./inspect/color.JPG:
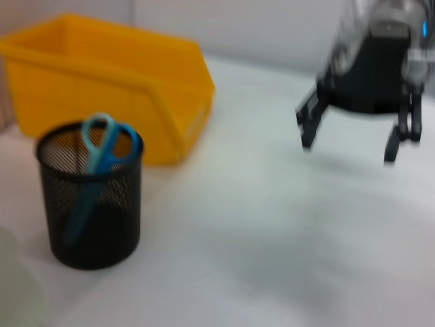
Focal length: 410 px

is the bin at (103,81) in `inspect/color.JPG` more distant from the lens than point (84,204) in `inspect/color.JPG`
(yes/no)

yes

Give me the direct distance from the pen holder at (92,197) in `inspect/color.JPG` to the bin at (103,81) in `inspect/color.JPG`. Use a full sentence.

The 3D distance between the pen holder at (92,197) in `inspect/color.JPG` and the bin at (103,81) in `inspect/color.JPG` comes to 6.2 inches.

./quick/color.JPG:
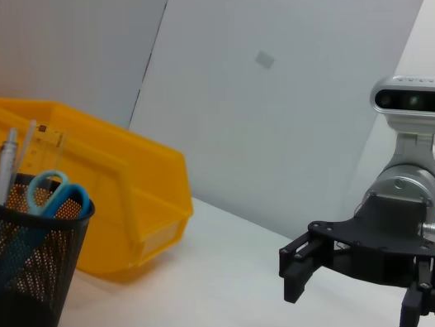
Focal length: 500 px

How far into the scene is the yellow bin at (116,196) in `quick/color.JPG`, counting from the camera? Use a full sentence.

The camera sees the yellow bin at (116,196) in `quick/color.JPG` at a depth of 17.7 inches.

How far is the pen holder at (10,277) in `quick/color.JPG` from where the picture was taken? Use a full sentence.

The pen holder at (10,277) in `quick/color.JPG` is at a depth of 12.6 inches.

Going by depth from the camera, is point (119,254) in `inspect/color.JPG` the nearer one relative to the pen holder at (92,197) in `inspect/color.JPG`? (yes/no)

no

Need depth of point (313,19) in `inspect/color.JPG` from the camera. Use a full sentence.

The camera's distance to point (313,19) in `inspect/color.JPG` comes out to 30.3 inches.

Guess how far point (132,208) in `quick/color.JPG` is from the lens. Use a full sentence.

The distance from the camera to point (132,208) in `quick/color.JPG` is 17.6 inches.

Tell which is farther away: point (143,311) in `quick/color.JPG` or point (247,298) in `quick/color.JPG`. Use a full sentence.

Ranking point (143,311) in `quick/color.JPG` and point (247,298) in `quick/color.JPG` by depth, the farther comes out as point (247,298) in `quick/color.JPG`.

